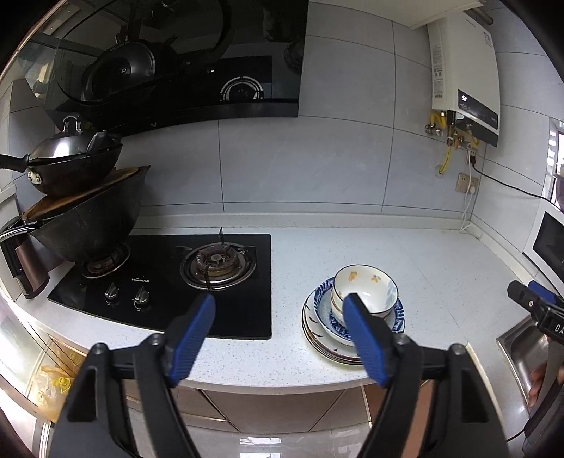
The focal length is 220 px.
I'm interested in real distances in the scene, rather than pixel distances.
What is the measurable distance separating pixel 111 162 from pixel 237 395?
0.62m

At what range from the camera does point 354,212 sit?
76.3 cm

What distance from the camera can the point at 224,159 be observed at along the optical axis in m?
0.65

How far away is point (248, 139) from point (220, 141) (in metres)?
0.09

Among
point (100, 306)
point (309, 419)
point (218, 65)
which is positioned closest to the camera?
point (100, 306)

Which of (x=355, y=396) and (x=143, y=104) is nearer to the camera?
(x=355, y=396)

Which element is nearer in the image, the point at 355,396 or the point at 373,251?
the point at 355,396

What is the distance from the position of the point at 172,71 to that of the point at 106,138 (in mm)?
266

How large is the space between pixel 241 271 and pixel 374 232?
0.50m

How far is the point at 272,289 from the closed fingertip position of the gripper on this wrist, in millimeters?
370

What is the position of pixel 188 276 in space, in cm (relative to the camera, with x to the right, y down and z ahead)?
(-23.0, 9.9, 50.3)

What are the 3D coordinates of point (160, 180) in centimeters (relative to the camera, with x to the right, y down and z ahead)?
(-42.7, -20.6, 67.3)

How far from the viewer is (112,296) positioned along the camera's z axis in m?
0.40

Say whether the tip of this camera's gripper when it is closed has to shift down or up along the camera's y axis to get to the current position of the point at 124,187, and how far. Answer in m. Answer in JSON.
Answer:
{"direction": "up", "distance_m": 0.156}

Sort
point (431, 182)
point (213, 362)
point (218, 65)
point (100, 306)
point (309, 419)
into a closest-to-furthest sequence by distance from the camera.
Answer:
point (213, 362) < point (100, 306) < point (218, 65) < point (309, 419) < point (431, 182)

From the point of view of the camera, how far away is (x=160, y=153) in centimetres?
62.5

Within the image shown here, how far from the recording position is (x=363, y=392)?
37.2 centimetres

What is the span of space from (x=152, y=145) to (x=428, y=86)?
1028mm

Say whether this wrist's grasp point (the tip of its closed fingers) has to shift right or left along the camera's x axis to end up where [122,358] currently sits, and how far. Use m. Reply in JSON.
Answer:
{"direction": "left", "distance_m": 0.062}

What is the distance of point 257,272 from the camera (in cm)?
53.9

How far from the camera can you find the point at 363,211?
76.1 centimetres

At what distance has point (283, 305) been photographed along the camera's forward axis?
44.9 centimetres

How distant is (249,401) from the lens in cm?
35.7

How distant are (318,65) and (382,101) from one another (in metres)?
0.25

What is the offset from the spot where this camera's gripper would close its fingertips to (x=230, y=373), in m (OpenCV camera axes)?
(-0.083, 0.193, 0.172)

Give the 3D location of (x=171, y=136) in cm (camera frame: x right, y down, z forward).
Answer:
(-36.2, -33.9, 59.9)

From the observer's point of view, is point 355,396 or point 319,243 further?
point 319,243
